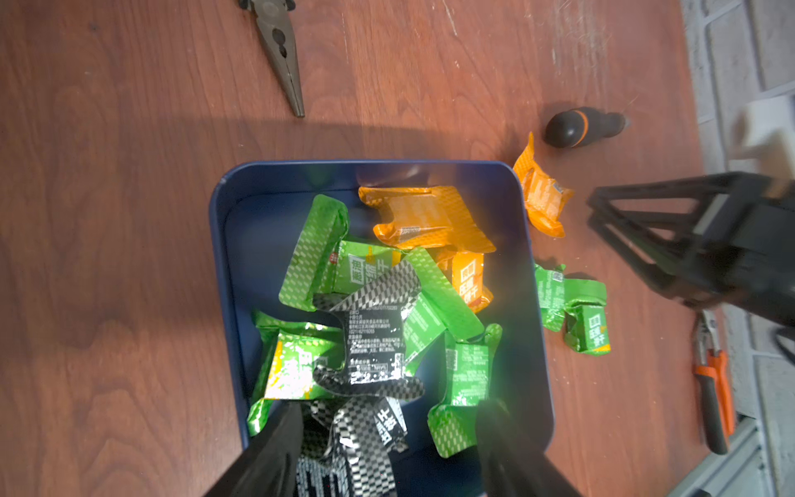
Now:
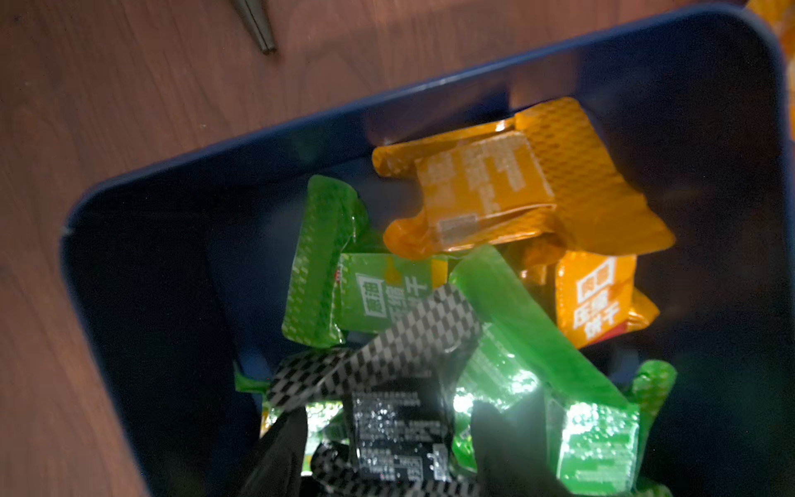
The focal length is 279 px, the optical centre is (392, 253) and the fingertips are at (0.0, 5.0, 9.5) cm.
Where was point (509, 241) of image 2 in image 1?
[430, 247]
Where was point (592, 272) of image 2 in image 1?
[467, 266]
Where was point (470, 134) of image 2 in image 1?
[411, 191]
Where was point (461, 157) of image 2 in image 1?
[408, 200]
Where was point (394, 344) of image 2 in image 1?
[376, 289]
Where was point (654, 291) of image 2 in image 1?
[490, 287]
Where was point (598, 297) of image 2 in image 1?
[469, 281]
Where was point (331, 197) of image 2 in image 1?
[330, 208]
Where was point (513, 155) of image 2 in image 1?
[433, 204]
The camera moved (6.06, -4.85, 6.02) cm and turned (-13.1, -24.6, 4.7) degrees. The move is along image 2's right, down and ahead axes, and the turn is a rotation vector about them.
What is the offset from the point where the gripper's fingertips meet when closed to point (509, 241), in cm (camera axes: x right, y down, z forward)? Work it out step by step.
In image 1: (430, 247)
Lens distortion: small
Without the rotation = (430, 247) rotated by (13.1, 24.6, -4.7) degrees = (570, 164)
Parallax in y = 164 - 241 = -77 px
Pixels from centre = 164 - 253 = -89 px
Depth = (focal length * move down - pixels from centre * move ahead) / parallax = (279 * (-4.85) - (-89) * 6.02) / (-77) = (-1353.15 - (-535.78)) / (-77) = -817.37 / (-77) = 10.6 cm
Right of the camera = (x - centre x) * depth / focal length = (509 - 392) * 10.6 / 279 = 4.4 cm
Down from the camera = (y - centre y) * depth / focal length = (241 - 253) * 10.6 / 279 = -0.5 cm
From the fingertips = (right, down, depth) - fingertips = (4.4, -0.5, 10.6) - (0.0, 5.0, 9.5) = (4.4, -5.5, 1.1) cm
Would the fingertips close on that exact spot? no
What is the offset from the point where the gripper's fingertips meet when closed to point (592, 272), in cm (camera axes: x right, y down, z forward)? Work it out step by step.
In image 1: (467, 266)
Lens distortion: small
Without the rotation = (467, 266) rotated by (13.1, 24.6, -4.7) degrees = (625, 182)
Parallax in y = 182 - 272 = -90 px
Pixels from centre = 182 - 253 = -71 px
Depth = (focal length * move down - pixels from centre * move ahead) / parallax = (279 * (-4.85) - (-71) * 6.02) / (-90) = (-1353.15 - (-427.42)) / (-90) = -925.73 / (-90) = 10.3 cm
Right of the camera = (x - centre x) * depth / focal length = (592 - 392) * 10.3 / 279 = 7.4 cm
Down from the camera = (y - centre y) * depth / focal length = (272 - 253) * 10.3 / 279 = 0.7 cm
From the fingertips = (right, down, depth) - fingertips = (7.4, 0.7, 10.3) - (0.0, 5.0, 9.5) = (7.4, -4.3, 0.8) cm
Would the fingertips close on that exact spot? no
